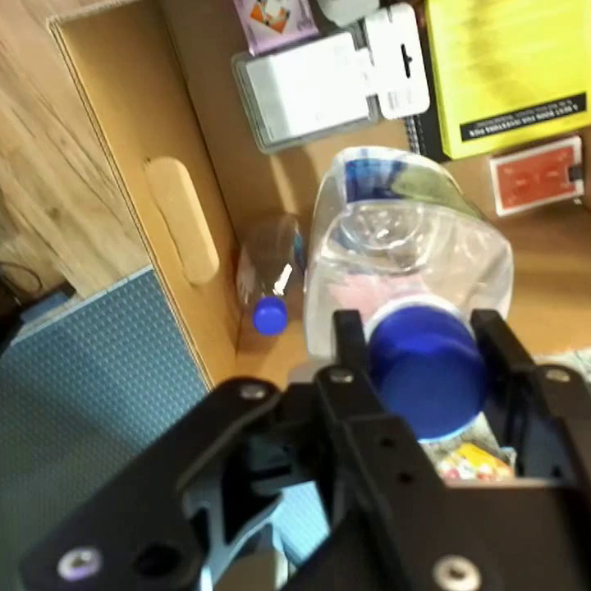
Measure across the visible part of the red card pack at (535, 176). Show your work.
True size ≈ 9.6 cm
Opposite edges: (491, 188), (583, 164)
Size in pixels = √((583 - 491)² + (188 - 164)²) = 95 px
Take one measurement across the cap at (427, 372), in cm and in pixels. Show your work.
True size ≈ 3.7 cm
Opposite edges: (395, 309), (458, 432)
Size in pixels = √((458 - 395)² + (432 - 309)²) = 138 px
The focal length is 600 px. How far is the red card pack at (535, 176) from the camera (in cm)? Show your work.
Depth = focal length × true size / size in pixels = 600 × 9.6 / 95 = 60.6 cm
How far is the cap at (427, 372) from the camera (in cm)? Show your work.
Depth = focal length × true size / size in pixels = 600 × 3.7 / 138 = 16.1 cm
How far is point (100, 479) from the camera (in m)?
2.08
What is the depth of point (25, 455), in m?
2.01
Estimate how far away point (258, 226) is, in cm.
67.3
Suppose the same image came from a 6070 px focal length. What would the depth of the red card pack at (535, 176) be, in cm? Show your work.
Depth = focal length × true size / size in pixels = 6070 × 9.6 / 95 = 613.4 cm
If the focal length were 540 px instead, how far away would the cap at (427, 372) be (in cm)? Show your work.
Depth = focal length × true size / size in pixels = 540 × 3.7 / 138 = 14.5 cm
